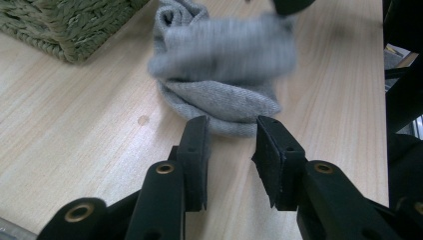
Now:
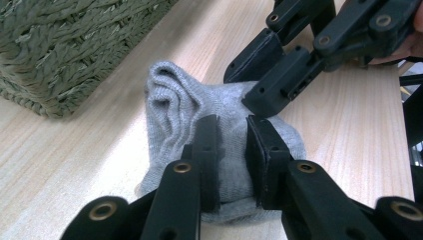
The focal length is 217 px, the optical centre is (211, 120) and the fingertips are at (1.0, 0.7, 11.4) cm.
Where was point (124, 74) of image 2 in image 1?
[129, 32]
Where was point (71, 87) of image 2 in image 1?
[84, 36]
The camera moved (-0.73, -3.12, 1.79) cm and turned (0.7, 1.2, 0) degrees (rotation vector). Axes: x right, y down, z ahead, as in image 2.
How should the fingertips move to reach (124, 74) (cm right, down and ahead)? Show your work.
Match in image 1: (129, 32)
Lens distortion: small
Without the rotation = (129, 32) rotated by (-0.7, -1.2, 0) degrees = (124, 34)
Parallax in y = 34 - 74 = -40 px
Pixels from centre = 34 - 120 = -86 px
Depth = (focal length * move down - pixels from centre * move ahead) / parallax = (217 * (-3.12) - (-86) * 1.79) / (-40) = (-677.04 - (-153.94)) / (-40) = -523.1 / (-40) = 13.1 cm
Right of the camera = (x - centre x) * depth / focal length = (124 - 211) * 13.1 / 217 = -5.3 cm
Down from the camera = (y - centre y) * depth / focal length = (74 - 120) * 13.1 / 217 = -2.8 cm
Offset = (right, down, depth) - fingertips = (-5.3, -2.8, 13.1) - (1.0, 0.7, 11.4) = (-6.3, -3.5, 1.7) cm
If I closed now, would that point be between the fingertips? no
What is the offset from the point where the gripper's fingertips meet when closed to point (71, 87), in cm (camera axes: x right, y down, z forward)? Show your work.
Match in image 1: (84, 36)
Lens distortion: small
Without the rotation = (84, 36) rotated by (-0.7, -1.2, 0) degrees = (78, 38)
Parallax in y = 38 - 87 = -49 px
Pixels from centre = 38 - 120 = -82 px
Depth = (focal length * move down - pixels from centre * move ahead) / parallax = (217 * (-3.12) - (-82) * 1.79) / (-49) = (-677.04 - (-146.78)) / (-49) = -530.26 / (-49) = 10.8 cm
Right of the camera = (x - centre x) * depth / focal length = (71 - 211) * 10.8 / 217 = -7.0 cm
Down from the camera = (y - centre y) * depth / focal length = (87 - 120) * 10.8 / 217 = -1.6 cm
Offset = (right, down, depth) - fingertips = (-7.0, -1.6, 10.8) - (1.0, 0.7, 11.4) = (-8.0, -2.3, -0.6) cm
If I closed now, would that point be between the fingertips? no
